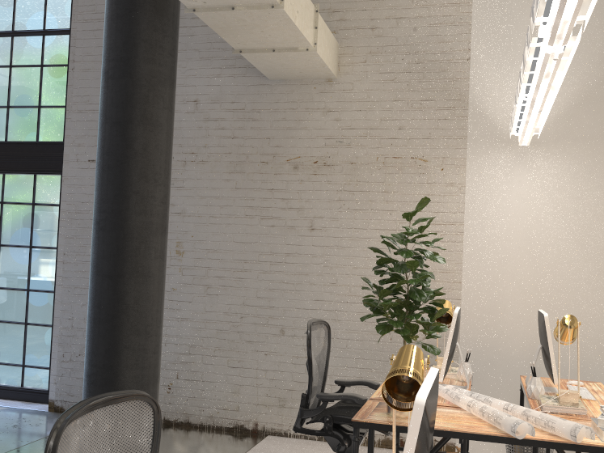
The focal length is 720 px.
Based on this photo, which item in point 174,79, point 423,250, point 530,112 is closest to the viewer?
point 423,250

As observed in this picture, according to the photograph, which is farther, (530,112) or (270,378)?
(270,378)

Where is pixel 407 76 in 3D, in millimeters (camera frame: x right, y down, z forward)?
(863, -1223, 5859)

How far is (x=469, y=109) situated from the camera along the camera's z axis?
572cm

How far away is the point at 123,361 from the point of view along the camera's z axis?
4.82 metres

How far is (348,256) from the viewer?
590cm

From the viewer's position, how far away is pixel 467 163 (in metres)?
5.70

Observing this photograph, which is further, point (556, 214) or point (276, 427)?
point (276, 427)

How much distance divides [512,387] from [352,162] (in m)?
2.17

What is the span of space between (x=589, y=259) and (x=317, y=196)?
2.18 metres

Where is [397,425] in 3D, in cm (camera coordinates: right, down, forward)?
(44, 92, 331)

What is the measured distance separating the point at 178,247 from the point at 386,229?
72.0 inches

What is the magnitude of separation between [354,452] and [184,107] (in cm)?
387

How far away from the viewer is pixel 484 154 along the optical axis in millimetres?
5675

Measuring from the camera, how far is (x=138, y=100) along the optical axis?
4.90m

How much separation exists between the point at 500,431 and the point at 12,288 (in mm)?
5314

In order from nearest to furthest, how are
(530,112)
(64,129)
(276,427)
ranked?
(530,112) < (276,427) < (64,129)

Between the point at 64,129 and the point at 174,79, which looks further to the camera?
the point at 64,129

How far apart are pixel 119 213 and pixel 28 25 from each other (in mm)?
3334

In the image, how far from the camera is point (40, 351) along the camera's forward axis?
6.91m

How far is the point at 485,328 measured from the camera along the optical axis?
5.60 metres

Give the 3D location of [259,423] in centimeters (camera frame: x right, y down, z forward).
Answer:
(-36, 165, 600)

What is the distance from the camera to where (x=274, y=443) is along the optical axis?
5.72 meters
